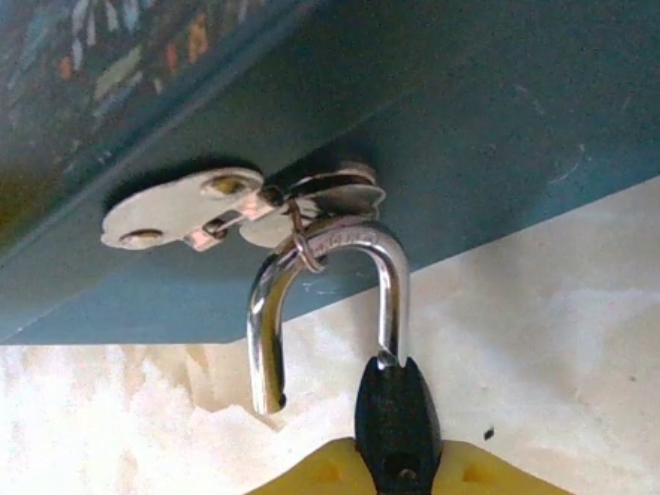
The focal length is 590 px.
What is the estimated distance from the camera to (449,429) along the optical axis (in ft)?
0.368

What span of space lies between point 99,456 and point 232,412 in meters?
0.071

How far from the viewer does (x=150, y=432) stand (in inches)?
7.13

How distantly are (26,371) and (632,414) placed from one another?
0.758 ft

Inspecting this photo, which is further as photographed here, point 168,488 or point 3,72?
point 168,488

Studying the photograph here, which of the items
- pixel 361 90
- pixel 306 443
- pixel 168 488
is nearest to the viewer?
pixel 361 90

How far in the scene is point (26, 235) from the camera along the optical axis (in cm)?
6.9

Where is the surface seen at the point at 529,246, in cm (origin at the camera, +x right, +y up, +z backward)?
(3.7, 0.0, -10.6)

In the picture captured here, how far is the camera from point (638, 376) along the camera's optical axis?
9.0cm

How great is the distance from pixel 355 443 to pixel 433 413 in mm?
13

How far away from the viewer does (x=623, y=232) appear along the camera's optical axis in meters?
0.094

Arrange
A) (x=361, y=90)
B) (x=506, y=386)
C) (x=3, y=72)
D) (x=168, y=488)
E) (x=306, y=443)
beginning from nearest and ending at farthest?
(x=361, y=90)
(x=3, y=72)
(x=506, y=386)
(x=306, y=443)
(x=168, y=488)

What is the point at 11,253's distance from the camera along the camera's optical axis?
7.2cm

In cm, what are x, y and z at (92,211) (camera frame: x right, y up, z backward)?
(-2.5, 0.4, -6.5)

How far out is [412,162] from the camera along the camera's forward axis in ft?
0.245

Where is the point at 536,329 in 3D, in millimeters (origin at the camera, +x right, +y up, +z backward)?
(37, -15, -103)

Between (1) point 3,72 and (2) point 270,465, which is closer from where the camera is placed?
(1) point 3,72

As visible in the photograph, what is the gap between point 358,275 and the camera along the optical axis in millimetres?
120

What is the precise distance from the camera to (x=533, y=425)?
0.330 ft

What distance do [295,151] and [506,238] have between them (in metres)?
0.061

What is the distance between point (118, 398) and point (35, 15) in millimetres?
148

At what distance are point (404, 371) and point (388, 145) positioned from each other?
0.042 metres
